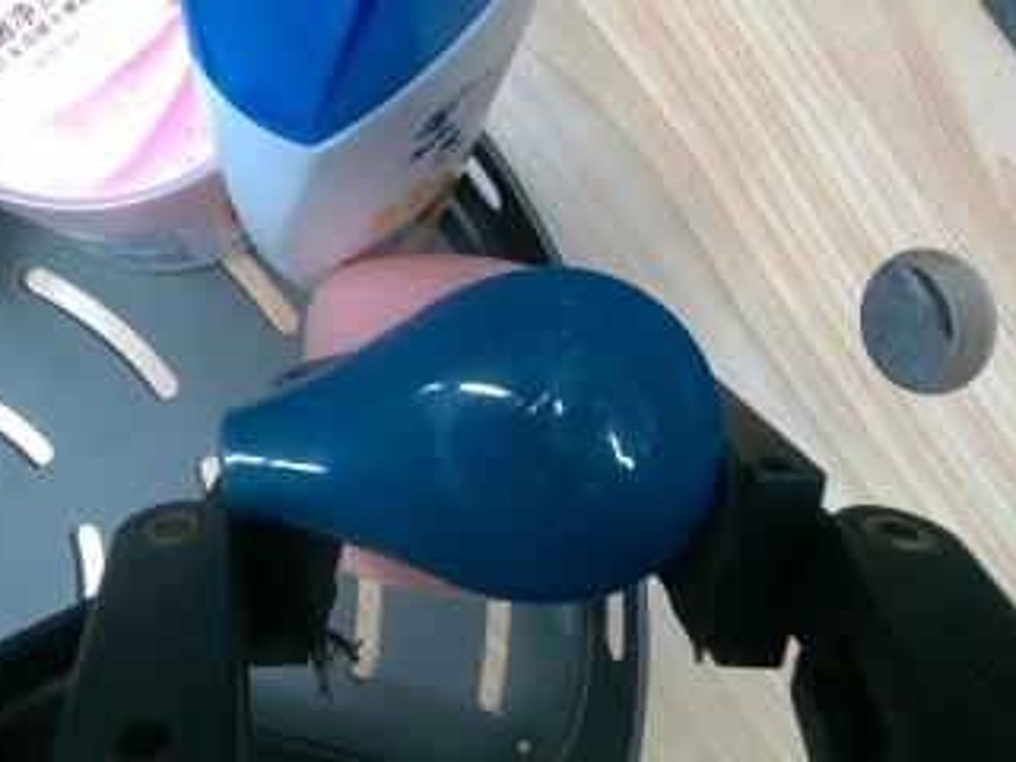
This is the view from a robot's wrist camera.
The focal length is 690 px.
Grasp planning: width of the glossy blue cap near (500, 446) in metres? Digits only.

0.035

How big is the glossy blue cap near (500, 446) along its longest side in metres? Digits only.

0.058

